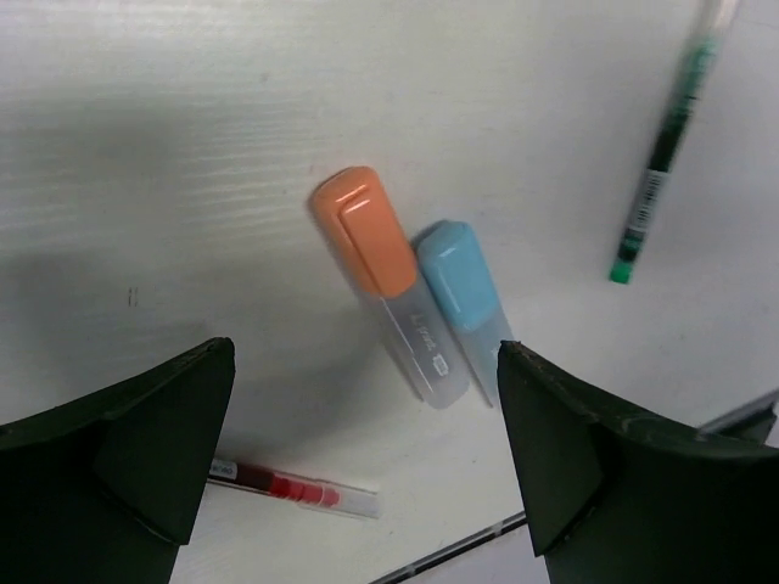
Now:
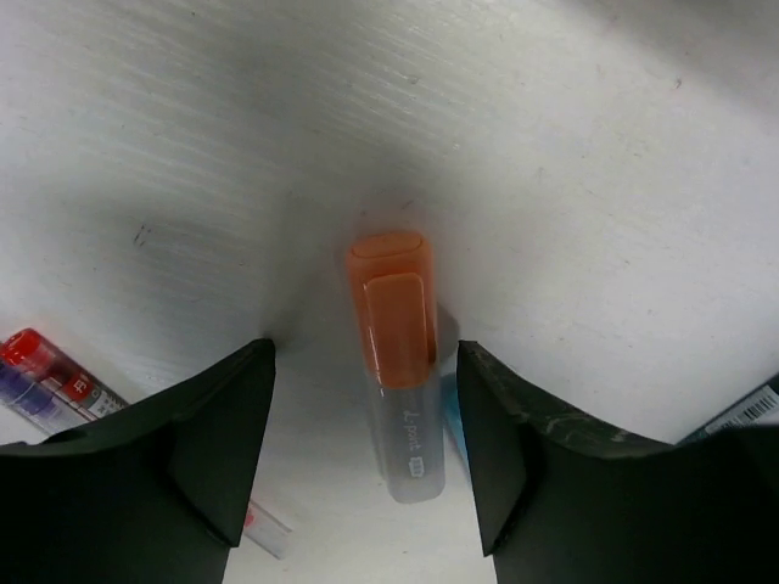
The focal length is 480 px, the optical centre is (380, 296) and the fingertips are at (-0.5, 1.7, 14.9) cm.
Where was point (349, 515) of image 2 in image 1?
[412, 449]
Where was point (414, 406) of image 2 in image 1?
[417, 307]
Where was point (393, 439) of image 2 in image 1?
[413, 348]
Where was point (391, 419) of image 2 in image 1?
[403, 329]
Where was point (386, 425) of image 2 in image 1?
[401, 338]
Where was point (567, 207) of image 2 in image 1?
[422, 112]
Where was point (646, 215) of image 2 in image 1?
[483, 88]
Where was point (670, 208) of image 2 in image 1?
[496, 74]
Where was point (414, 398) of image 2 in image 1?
[413, 299]
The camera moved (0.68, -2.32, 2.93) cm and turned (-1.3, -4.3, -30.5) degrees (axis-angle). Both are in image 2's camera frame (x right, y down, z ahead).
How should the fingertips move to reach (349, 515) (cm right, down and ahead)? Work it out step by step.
Match in image 1: (412, 449)
Lens distortion: small
Corrected for the turn = (412, 449) rotated by (1.3, 4.3, 30.5) degrees = (367, 442)
Shift in y = 442 - 515 = -73 px
Pixels from centre = 442 - 296 = 146 px
Depth = (focal length * move down - pixels from centre * move ahead) / shift = (480 * (-2.32) - 146 * 2.93) / (-73) = (-1113.6 - 427.78) / (-73) = -1541.38 / (-73) = 21.1 cm
Right of the camera = (x - centre x) * depth / focal length = (349 - 380) * 21.1 / 480 = -1.4 cm
Down from the camera = (y - centre y) * depth / focal length = (515 - 296) * 21.1 / 480 = 9.6 cm
From the fingertips = (right, down, depth) - fingertips = (-1.4, 9.6, 21.1) - (-0.5, 1.7, 14.9) = (-0.9, 7.9, 6.2) cm
Would closing now pinch that exact spot? no
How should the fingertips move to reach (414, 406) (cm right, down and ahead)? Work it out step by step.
Match in image 1: (417, 307)
Lens distortion: small
Corrected for the turn = (417, 307) rotated by (1.3, 4.3, 30.5) degrees = (444, 323)
Shift in y = 323 - 406 = -83 px
Pixels from centre = 323 - 296 = 27 px
Depth = (focal length * move down - pixels from centre * move ahead) / shift = (480 * (-2.32) - 27 * 2.93) / (-83) = (-1113.6 - 79.11) / (-83) = -1192.71 / (-83) = 14.4 cm
Right of the camera = (x - centre x) * depth / focal length = (414 - 380) * 14.4 / 480 = 1.0 cm
Down from the camera = (y - centre y) * depth / focal length = (406 - 296) * 14.4 / 480 = 3.3 cm
From the fingertips = (right, down, depth) - fingertips = (1.0, 3.3, 14.4) - (-0.5, 1.7, 14.9) = (1.5, 1.6, -0.5) cm
Would closing now pinch that exact spot? yes
